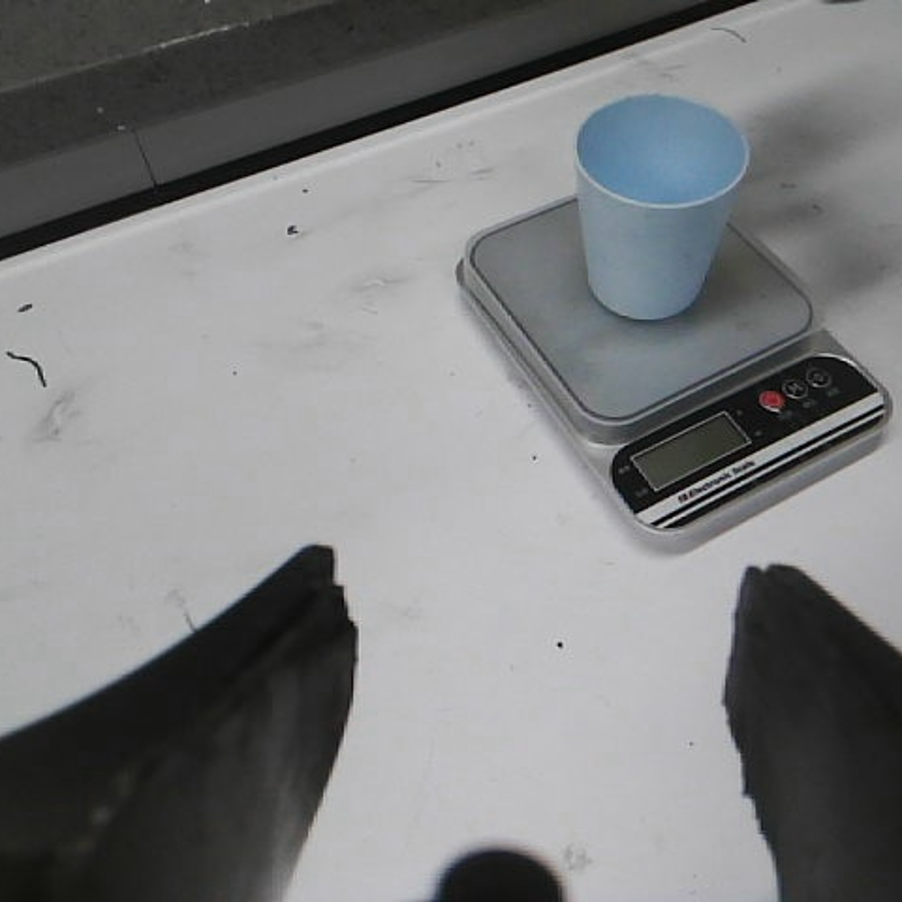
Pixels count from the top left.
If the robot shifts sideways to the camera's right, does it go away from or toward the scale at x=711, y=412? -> Toward.
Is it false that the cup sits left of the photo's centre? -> Yes.
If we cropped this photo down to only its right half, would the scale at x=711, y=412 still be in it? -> Yes.
